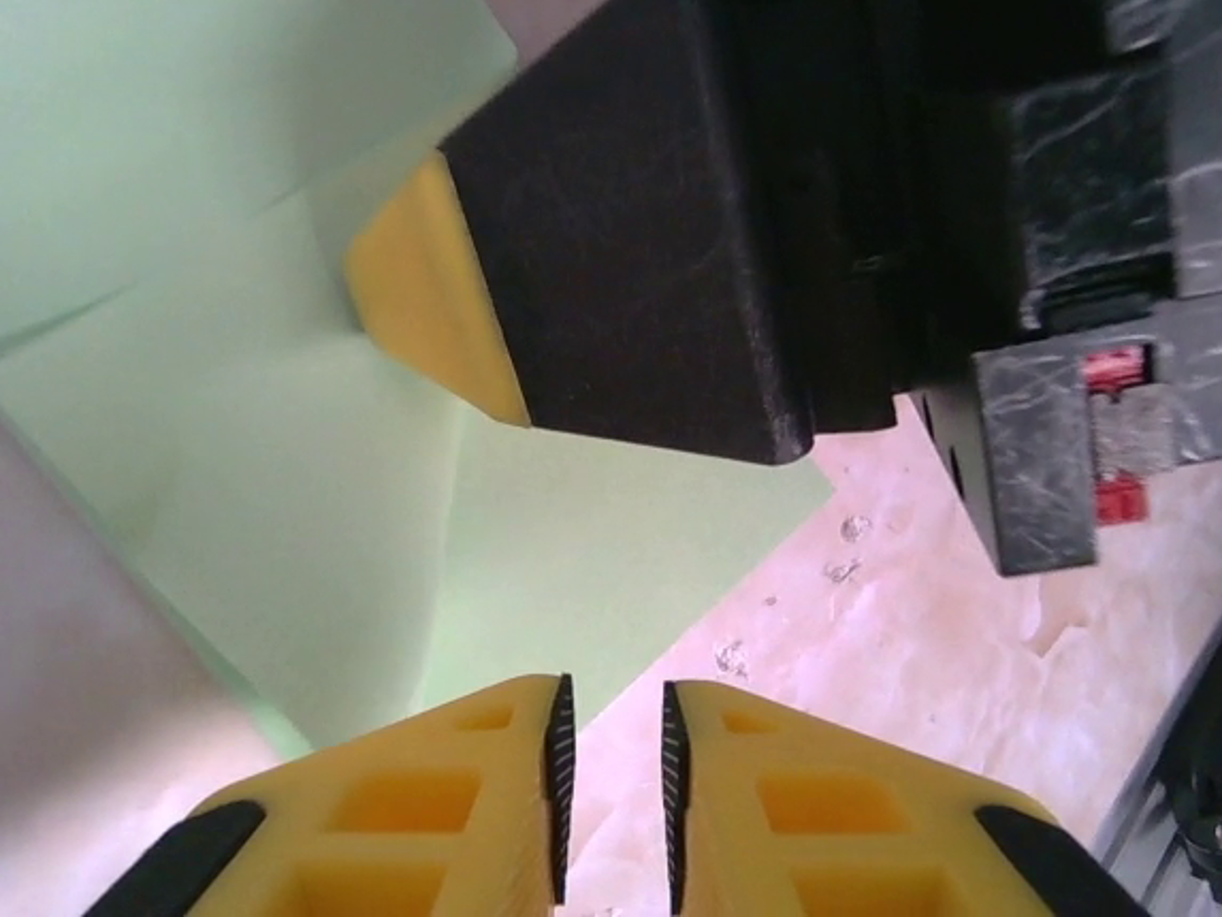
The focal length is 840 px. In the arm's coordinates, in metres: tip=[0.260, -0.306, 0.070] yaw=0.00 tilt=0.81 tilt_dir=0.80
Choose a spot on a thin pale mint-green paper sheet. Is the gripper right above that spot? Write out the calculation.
Thin pale mint-green paper sheet: at (382, 553)
Where the gripper would land: (424, 642)
Offset right in the image: about -0.008 m
Offset up in the image: about 0.015 m
Image right, in the arm's axes = (cos(yaw), sin(yaw)) = (cos(0.00), sin(0.00)) = (1.000, 0.000)
Image up, in the arm's axes = (-sin(yaw), cos(yaw)) = (0.000, 1.000)
Move = offset right * image right + offset up * image up = -0.008 * (1.000, 0.000) + 0.015 * (0.000, 1.000) = (-0.008, 0.015) m
Target = tip + move = (0.260, -0.306) + (-0.008, 0.015) = (0.252, -0.291) m
Length of the move = sqrt((-0.008)^2 + 0.015^2) = 0.017 m
Lined up (within 0.02 m)? 0.017 < 0.02, so yes
